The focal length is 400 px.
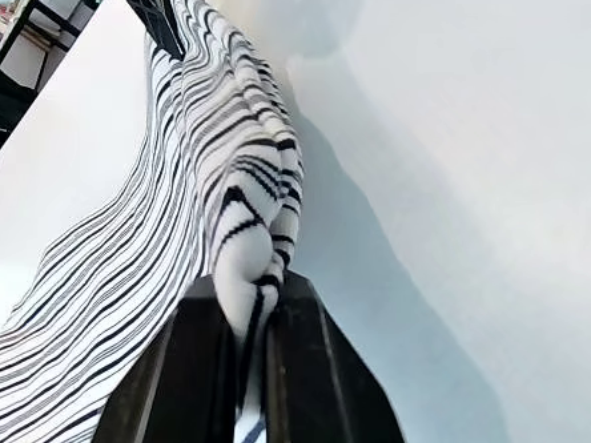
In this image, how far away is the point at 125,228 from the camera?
0.23 meters

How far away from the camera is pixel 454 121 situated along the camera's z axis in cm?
14.3

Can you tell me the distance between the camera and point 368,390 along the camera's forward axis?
0.06 meters

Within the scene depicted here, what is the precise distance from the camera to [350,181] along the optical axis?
15.9 cm

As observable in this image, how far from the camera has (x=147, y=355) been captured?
6.1 cm

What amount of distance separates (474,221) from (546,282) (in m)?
0.03

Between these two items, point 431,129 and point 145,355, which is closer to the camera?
point 145,355

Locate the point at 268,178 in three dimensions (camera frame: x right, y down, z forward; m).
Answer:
(-0.006, -0.009, 0.087)

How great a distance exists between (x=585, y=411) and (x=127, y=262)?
19.2cm

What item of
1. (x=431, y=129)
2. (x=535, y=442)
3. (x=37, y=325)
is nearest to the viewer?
(x=535, y=442)

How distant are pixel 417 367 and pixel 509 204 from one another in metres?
0.05

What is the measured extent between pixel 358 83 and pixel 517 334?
12.4cm

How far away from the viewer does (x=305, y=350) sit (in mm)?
62

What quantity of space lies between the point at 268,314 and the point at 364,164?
103mm

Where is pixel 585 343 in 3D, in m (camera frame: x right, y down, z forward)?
(0.064, 0.028, 0.093)

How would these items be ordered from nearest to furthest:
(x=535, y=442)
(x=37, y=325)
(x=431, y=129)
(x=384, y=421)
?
1. (x=384, y=421)
2. (x=535, y=442)
3. (x=431, y=129)
4. (x=37, y=325)

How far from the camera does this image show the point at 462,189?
13.0 centimetres

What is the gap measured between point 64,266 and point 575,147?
27.6cm

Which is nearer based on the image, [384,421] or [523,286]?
[384,421]

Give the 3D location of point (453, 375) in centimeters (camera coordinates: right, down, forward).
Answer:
(4.1, 4.0, 10.5)

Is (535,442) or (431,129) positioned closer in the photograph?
(535,442)

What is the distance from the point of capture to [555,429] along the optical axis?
0.09 metres

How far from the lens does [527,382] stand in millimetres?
95
